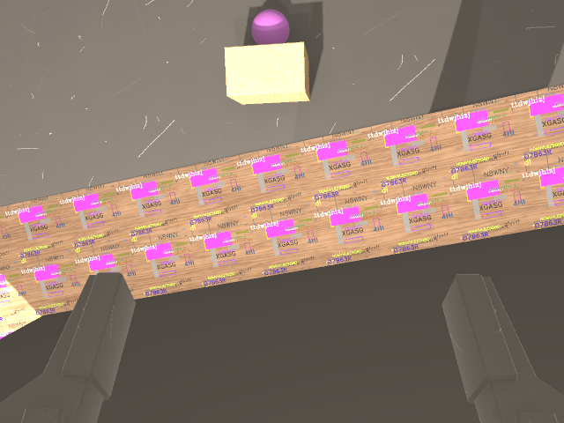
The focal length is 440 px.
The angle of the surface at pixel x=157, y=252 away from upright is 90 deg.
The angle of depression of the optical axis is 80 deg.
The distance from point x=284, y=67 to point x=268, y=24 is 6.2 centimeters.
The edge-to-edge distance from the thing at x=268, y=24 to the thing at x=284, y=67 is 0.7 centimeters.
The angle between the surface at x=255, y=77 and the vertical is 90 deg.
